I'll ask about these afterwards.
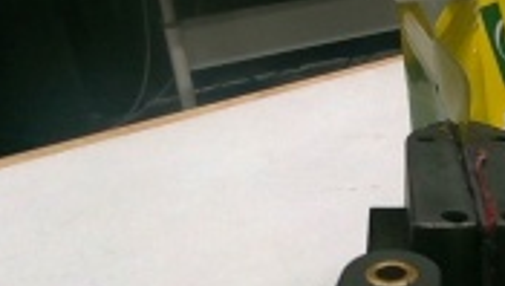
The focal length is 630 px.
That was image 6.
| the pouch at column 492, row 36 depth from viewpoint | 12.1 cm |
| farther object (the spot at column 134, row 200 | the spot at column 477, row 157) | the spot at column 134, row 200 |
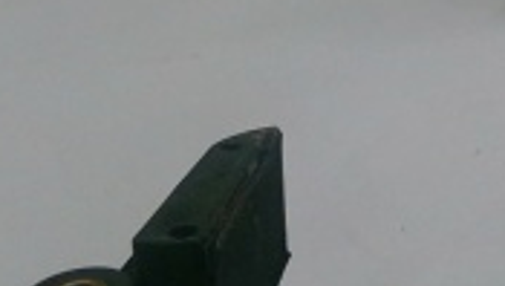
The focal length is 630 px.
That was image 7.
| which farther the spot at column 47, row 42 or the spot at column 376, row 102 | the spot at column 47, row 42 |
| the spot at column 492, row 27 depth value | 32.7 cm |
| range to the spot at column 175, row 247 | 7.2 cm |
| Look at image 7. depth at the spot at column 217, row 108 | 29.9 cm |
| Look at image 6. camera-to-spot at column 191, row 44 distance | 180.7 cm |
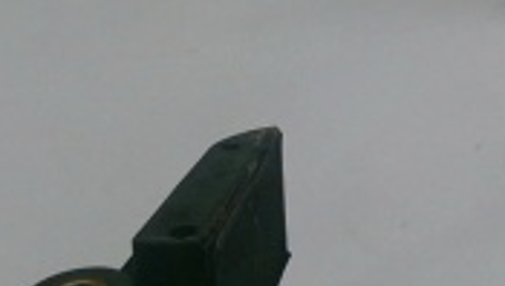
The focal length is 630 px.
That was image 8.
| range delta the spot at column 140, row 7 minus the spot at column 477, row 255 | 16.0 cm |
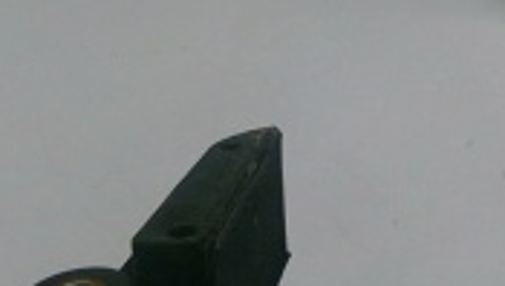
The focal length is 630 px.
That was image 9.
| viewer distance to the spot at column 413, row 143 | 25.9 cm |
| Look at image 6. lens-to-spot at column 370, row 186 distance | 40.6 cm |
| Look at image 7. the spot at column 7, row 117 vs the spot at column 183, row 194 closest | the spot at column 183, row 194 |
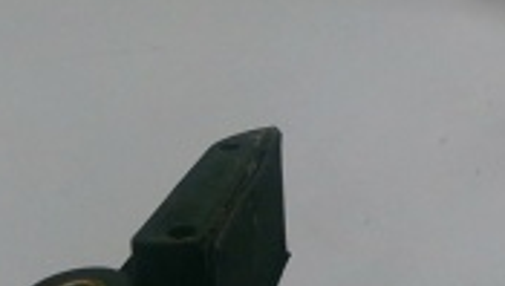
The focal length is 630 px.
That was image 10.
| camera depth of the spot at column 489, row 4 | 33.4 cm |
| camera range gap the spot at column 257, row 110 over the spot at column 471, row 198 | 5.4 cm |
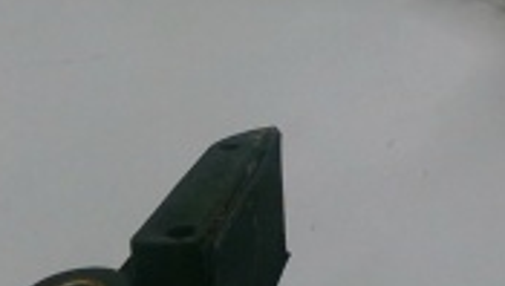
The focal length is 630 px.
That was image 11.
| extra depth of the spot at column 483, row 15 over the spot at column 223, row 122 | 4.6 cm |
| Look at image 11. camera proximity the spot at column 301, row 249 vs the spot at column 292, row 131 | the spot at column 301, row 249 |
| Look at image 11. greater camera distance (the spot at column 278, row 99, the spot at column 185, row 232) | the spot at column 278, row 99 |
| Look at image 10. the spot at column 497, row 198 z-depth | 22.9 cm |
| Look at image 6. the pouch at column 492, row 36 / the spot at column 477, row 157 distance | 3.9 cm |
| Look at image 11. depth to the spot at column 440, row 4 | 34.1 cm |
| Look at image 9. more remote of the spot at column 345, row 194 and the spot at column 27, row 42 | the spot at column 27, row 42 |
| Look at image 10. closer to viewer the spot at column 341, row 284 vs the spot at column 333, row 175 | the spot at column 341, row 284 |
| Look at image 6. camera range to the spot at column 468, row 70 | 11.4 cm |
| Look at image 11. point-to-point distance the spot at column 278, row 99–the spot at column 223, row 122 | 2.8 cm |
